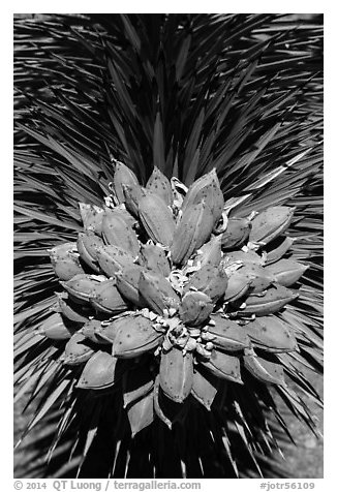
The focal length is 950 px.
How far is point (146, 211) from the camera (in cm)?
105.2
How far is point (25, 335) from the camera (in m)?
1.242
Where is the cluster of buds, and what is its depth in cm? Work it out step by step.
Position in the image: (172, 294)
Opposite edges: (39, 331), (306, 267)
Size in pixels = sqrt((306 - 39)^2 + (331 - 267)^2) = 275 px
True size ≈ 30.0 cm
Distance = focal length * true size / size in pixels = 950 * 30.0 / 275 = 103.6 cm
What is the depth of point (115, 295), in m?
1.017
